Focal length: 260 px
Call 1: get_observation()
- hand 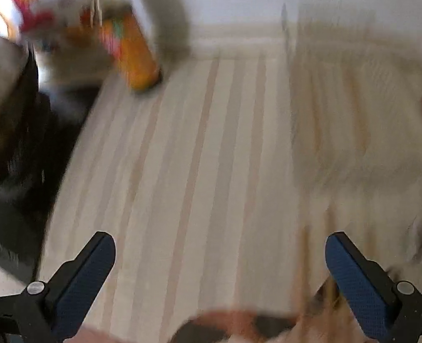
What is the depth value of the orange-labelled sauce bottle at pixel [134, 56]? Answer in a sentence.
The orange-labelled sauce bottle at pixel [134, 56] sits about 32.9 centimeters away.
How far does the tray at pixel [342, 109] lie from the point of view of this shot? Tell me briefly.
31.8 centimeters, roughly.
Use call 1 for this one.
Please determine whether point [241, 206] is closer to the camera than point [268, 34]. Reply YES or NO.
YES
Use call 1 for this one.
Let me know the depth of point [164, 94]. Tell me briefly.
Approximately 39.2 centimeters.
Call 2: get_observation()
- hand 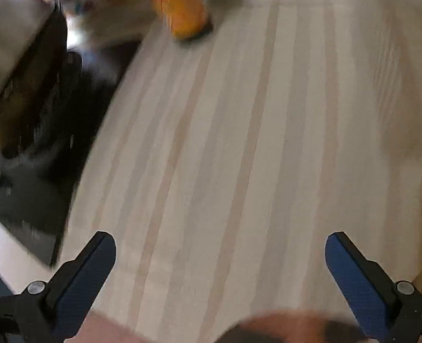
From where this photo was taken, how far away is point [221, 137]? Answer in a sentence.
I'd estimate 25.2 centimeters.
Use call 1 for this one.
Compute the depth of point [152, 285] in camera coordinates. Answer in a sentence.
The depth is 27.0 centimeters.
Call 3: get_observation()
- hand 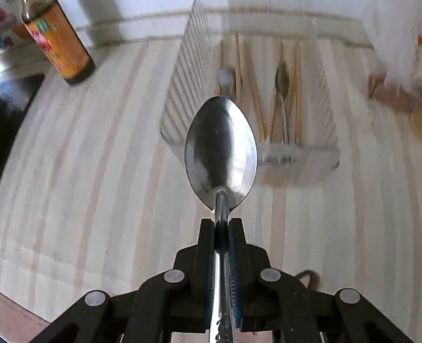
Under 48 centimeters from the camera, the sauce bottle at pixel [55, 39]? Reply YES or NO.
YES
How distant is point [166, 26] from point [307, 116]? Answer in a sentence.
That's roughly 26.7 centimeters.
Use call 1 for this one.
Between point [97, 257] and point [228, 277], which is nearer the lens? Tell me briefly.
Point [97, 257], by the look of it.
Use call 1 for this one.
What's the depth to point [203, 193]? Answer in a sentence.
The camera is 30.8 centimeters from point [203, 193].
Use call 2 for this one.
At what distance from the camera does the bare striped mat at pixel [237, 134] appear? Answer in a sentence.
I'd estimate 24.6 centimeters.
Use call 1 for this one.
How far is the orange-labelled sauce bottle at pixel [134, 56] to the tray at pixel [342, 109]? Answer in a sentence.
That's roughly 30.7 centimeters.
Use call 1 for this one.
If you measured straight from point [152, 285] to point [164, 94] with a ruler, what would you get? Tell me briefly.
About 28.3 centimeters.
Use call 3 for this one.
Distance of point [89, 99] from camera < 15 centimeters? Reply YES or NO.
NO
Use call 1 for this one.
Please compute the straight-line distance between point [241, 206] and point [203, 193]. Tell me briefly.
Best guess: 5.0 centimeters.
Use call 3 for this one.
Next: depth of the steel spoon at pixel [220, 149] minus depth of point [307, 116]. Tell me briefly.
Looks like -16.8 centimeters.
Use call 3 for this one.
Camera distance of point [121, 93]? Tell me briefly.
Depth: 35.1 centimeters.
